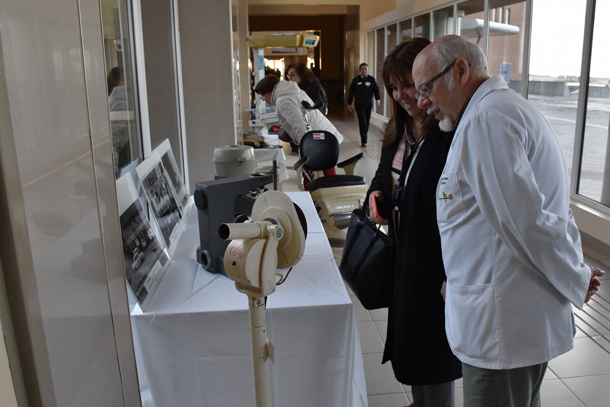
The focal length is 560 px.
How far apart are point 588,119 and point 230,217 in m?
4.33

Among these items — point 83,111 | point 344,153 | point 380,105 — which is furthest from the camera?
point 380,105

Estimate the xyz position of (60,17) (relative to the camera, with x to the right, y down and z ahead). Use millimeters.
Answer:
(-485, -368, 1128)

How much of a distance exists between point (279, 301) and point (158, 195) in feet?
2.92

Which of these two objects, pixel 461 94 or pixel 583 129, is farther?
pixel 583 129

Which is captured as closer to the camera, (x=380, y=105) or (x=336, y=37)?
(x=380, y=105)

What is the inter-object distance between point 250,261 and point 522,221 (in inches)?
26.6

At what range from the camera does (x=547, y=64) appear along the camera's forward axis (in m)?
6.01

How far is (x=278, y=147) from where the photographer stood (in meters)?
5.85

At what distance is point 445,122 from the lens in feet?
5.53

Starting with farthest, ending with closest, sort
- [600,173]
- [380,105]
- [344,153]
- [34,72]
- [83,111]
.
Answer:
[380,105] > [344,153] > [600,173] > [83,111] > [34,72]

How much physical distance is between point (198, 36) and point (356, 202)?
181cm

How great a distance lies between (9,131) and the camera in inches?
34.8

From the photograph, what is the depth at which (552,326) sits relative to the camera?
58.2 inches

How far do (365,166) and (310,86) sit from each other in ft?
5.37

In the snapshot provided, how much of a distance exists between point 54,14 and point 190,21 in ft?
11.2

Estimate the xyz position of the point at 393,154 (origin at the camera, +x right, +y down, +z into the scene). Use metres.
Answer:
(0.35, -0.19, 2.18)

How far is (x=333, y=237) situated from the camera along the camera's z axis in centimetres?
477

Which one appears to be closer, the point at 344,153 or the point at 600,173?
the point at 600,173

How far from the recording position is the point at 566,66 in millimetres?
5596

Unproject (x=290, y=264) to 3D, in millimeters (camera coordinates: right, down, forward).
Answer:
(-34, 144, 1299)

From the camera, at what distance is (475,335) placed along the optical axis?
150 centimetres

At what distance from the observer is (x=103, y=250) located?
1.32m
